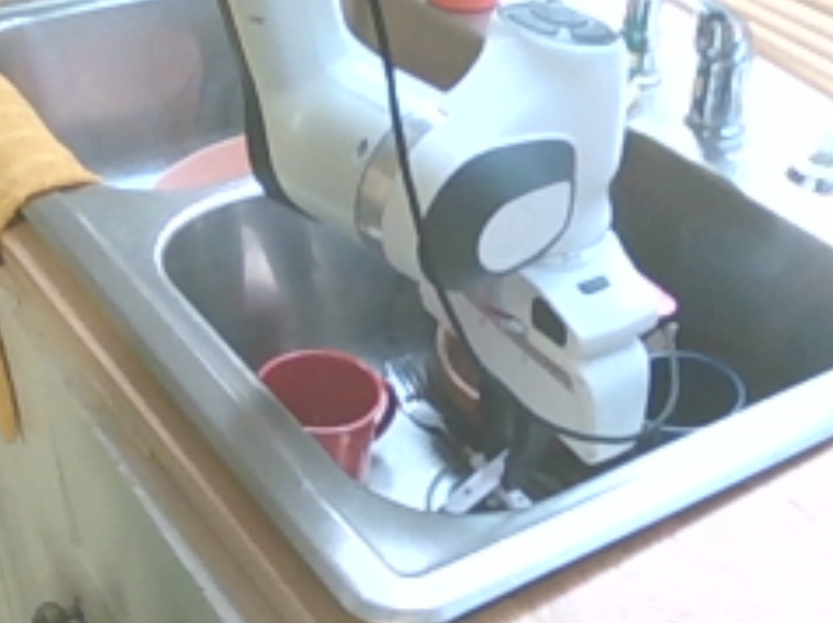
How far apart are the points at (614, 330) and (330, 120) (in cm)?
20.0
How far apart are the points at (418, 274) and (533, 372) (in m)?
0.161
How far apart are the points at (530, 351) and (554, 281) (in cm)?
7.0
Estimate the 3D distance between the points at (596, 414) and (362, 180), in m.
0.202
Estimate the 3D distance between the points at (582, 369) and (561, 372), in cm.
3.8
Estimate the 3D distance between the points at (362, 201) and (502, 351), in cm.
19.8
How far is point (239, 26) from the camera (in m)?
0.686
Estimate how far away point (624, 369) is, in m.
0.803
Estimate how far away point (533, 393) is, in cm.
86.2
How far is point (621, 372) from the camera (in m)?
0.802
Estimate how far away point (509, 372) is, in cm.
88.0
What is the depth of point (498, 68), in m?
0.716
